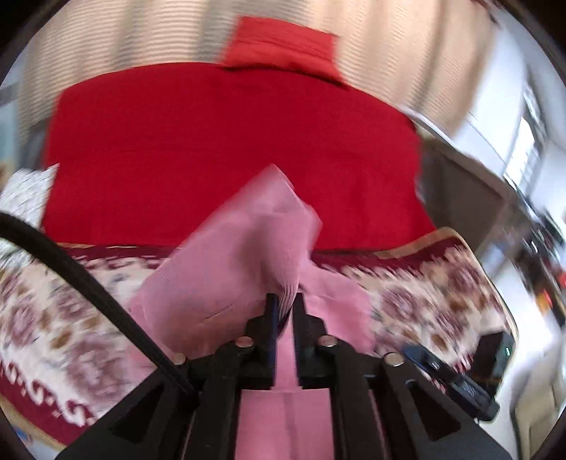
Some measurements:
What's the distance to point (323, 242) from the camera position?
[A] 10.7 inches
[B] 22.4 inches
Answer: B
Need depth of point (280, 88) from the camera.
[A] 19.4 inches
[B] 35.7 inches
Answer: A
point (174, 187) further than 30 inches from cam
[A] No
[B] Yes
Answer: A
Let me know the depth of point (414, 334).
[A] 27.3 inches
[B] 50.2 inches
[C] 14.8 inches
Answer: C
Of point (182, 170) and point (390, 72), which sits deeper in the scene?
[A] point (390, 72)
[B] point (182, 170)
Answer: A
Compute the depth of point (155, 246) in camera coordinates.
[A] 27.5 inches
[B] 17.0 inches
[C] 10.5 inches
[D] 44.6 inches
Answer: B
